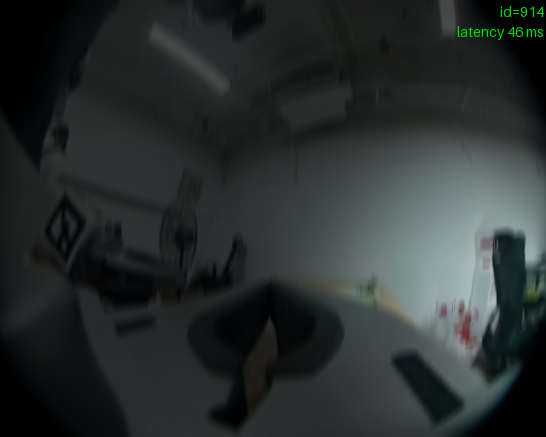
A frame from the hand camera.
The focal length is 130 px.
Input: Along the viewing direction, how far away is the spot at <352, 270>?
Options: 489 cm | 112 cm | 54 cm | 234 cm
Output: 112 cm
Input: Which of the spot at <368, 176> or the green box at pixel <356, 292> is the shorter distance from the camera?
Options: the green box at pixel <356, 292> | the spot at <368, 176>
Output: the green box at pixel <356, 292>
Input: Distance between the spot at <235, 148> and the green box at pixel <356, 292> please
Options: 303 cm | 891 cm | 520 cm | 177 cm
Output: 303 cm
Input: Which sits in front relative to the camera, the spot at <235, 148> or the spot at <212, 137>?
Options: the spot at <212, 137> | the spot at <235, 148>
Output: the spot at <212, 137>
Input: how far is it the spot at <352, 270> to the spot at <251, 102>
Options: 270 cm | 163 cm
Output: 270 cm
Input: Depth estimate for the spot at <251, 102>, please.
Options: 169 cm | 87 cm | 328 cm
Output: 169 cm
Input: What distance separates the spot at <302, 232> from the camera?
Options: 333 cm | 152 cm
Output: 152 cm
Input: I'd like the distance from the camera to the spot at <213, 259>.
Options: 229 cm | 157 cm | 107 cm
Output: 229 cm
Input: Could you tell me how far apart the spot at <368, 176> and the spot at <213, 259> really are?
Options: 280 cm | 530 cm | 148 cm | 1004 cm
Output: 280 cm
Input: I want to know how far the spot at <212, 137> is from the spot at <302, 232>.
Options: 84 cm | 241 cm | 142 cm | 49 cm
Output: 241 cm
